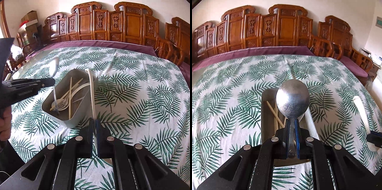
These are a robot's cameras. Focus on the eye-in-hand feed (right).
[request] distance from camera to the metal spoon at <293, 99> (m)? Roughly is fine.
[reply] Close to 0.11 m.
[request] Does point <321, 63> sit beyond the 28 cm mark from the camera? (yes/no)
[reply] yes
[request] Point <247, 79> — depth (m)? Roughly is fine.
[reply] I'd estimate 0.37 m.
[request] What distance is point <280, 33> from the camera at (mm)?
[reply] About 974 mm.
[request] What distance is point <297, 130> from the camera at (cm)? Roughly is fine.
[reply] It's 9 cm away.
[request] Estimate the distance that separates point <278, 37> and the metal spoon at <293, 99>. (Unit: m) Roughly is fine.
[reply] 1.18 m
